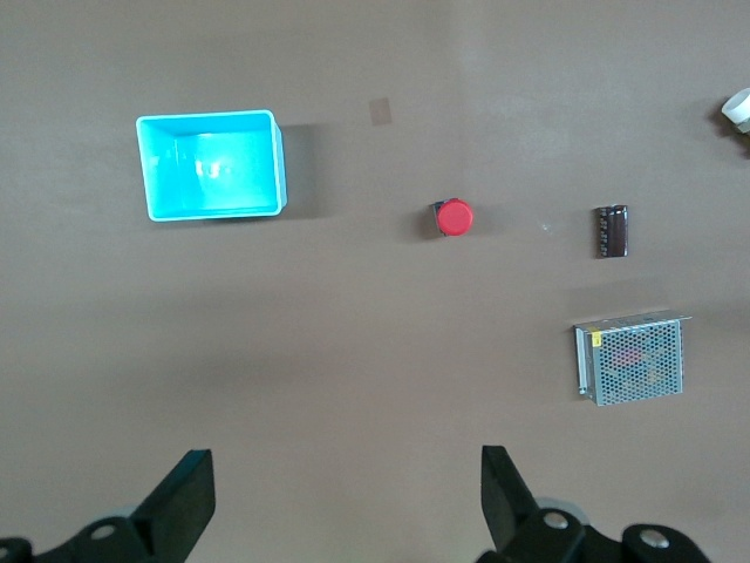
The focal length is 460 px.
Which of the two gets the smaller horizontal pixel coordinate, the metal power supply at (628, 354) or the red button at (454, 216)?

The red button.

Which direction, left or right as seen in the image, should the red button at (454, 216) be nudged to get it farther from the metal power supply?

Left.

Which would need the smaller protective sleeve, the red button at (454, 216) or the metal power supply?

The red button.

If someone wrote a minus sign in front of their answer for the length of the metal power supply minus the length of the red button at (454, 216), did they err?

Yes.

Printing this photo line by line beginning at the top, would the metal power supply start printing later than the red button at (454, 216)?

Yes.

